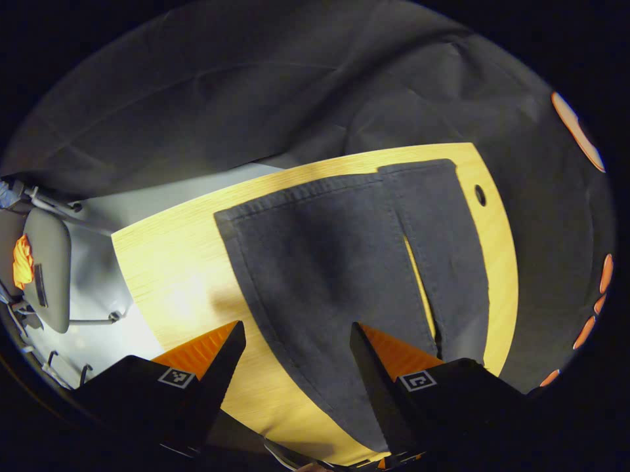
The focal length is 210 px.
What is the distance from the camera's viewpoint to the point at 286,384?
0.662ft

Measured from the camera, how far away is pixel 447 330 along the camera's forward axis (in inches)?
11.06

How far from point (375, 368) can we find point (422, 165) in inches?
13.56

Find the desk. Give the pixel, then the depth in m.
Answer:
[176, 282], 0.181 m

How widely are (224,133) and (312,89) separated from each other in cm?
34.5

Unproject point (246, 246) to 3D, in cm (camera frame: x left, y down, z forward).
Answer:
(7.1, 1.2, 21.0)

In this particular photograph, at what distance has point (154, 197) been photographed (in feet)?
2.783

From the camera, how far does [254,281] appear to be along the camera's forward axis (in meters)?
0.208

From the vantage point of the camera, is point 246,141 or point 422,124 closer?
point 422,124

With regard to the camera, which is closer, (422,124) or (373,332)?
(373,332)

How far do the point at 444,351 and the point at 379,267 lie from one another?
0.252m

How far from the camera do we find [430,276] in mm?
278

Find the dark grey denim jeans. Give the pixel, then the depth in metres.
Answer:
(340, 275), 0.240 metres

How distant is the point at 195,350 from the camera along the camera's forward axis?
0.090 meters

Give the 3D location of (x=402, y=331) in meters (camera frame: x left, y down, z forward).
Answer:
(-0.129, 0.155, 0.257)

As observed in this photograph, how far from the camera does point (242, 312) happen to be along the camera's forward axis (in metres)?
0.201

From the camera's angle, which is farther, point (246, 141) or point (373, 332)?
point (246, 141)

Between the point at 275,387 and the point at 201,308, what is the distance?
0.494ft

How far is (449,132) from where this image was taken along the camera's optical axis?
0.504m
